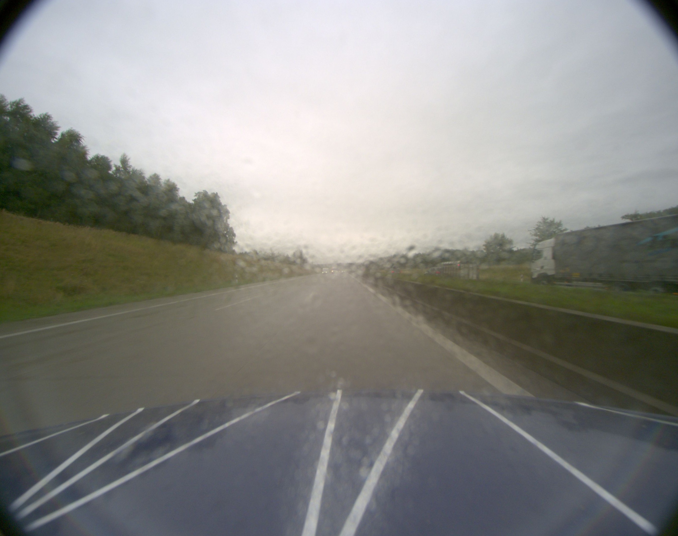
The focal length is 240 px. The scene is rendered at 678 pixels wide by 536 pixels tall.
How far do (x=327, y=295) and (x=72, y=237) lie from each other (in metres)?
23.7

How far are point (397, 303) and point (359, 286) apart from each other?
9.49m

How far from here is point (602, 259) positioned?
13705 mm

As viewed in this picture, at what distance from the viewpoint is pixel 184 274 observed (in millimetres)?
25839

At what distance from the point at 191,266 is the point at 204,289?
11.5m

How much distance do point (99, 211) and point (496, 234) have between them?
82182 mm

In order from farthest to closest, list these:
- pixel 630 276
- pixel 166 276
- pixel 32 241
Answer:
1. pixel 166 276
2. pixel 32 241
3. pixel 630 276

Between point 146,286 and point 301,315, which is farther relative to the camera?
point 146,286

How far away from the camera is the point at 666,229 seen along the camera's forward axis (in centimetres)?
1106

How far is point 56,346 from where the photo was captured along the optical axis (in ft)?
19.3

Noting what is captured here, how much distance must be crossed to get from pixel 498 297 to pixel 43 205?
44.4m

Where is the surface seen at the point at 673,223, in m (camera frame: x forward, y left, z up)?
(10.81, -15.13, 2.15)

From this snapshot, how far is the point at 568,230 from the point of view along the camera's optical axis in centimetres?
4447

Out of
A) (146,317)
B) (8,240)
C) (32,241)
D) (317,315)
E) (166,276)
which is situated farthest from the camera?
(166,276)

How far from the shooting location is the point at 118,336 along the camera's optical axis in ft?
21.6

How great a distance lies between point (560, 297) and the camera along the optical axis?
5.56 m

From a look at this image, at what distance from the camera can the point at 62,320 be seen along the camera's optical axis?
9.12 metres

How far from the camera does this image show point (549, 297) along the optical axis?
18.5ft

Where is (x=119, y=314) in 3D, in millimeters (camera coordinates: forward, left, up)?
(10193, 9472, -1883)

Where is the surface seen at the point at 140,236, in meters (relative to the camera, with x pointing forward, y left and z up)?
(34.25, 28.77, 4.95)

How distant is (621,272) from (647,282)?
1.21 meters

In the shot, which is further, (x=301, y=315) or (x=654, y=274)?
(x=654, y=274)

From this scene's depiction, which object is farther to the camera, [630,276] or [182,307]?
[630,276]
